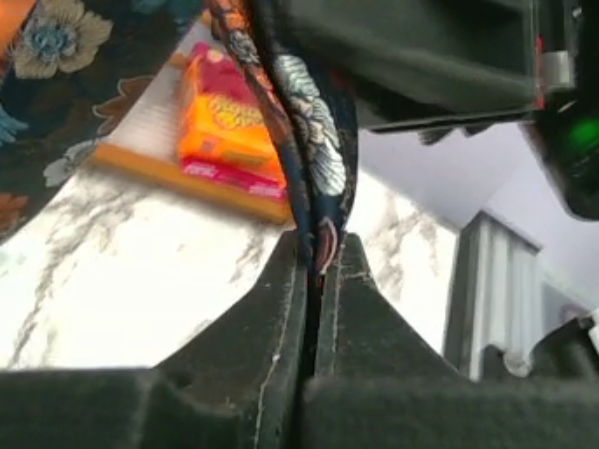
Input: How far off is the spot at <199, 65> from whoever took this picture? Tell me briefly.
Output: The depth of the spot at <199, 65> is 63.9 cm.
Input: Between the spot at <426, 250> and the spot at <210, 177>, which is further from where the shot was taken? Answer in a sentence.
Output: Of the spot at <210, 177> and the spot at <426, 250>, the more remote from the camera is the spot at <426, 250>.
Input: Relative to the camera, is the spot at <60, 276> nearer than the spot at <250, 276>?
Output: Yes
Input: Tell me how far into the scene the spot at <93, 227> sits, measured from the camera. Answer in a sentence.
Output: The spot at <93, 227> appears at a camera distance of 54.4 cm.
